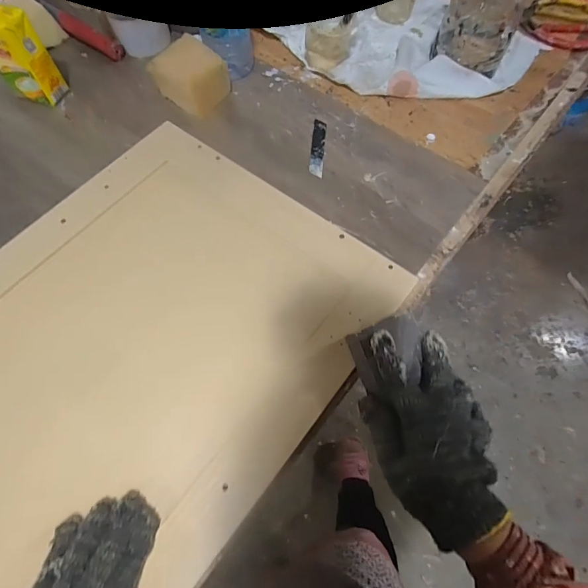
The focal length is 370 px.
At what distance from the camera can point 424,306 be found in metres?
1.30

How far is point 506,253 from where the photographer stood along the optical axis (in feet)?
4.72

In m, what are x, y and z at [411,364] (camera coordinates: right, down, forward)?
(0.110, 0.066, 0.348)

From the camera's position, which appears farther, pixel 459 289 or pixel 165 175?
pixel 459 289

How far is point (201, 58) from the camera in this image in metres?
0.47

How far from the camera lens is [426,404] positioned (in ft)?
1.00

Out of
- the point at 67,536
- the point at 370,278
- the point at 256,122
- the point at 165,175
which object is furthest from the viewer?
the point at 256,122

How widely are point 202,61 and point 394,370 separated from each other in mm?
442

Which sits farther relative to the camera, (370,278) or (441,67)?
(441,67)

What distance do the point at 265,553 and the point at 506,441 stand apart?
0.77 meters

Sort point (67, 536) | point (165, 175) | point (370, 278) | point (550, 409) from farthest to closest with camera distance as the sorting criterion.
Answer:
1. point (550, 409)
2. point (165, 175)
3. point (370, 278)
4. point (67, 536)

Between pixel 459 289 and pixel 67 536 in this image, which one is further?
pixel 459 289

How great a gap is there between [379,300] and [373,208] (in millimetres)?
133

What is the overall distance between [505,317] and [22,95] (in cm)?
141.5

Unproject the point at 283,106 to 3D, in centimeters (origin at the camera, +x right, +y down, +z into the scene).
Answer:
(-1.6, -26.6, 52.8)

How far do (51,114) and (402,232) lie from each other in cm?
51.1

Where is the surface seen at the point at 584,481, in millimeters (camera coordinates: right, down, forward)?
(833, 537, 1064)

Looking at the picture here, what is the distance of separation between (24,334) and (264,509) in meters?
0.91

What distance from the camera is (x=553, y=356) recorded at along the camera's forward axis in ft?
4.04

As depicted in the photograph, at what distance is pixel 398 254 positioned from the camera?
1.396 ft

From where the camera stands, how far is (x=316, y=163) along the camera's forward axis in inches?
19.04

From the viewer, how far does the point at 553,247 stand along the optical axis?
1.44 meters

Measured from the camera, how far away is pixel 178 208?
0.44 metres
